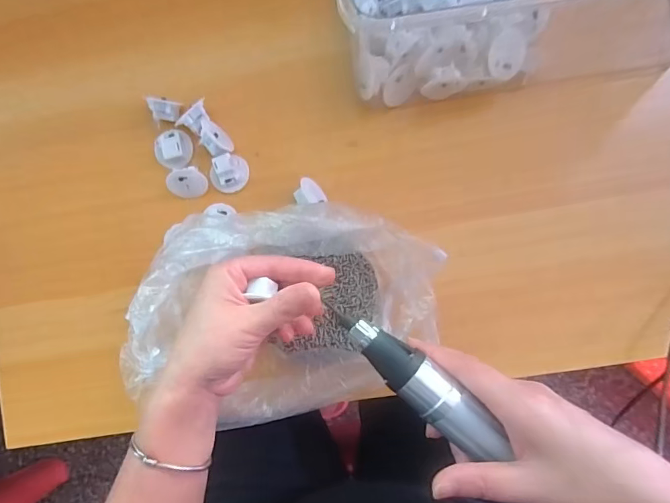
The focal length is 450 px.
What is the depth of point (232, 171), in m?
0.36
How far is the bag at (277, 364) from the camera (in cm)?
33.6
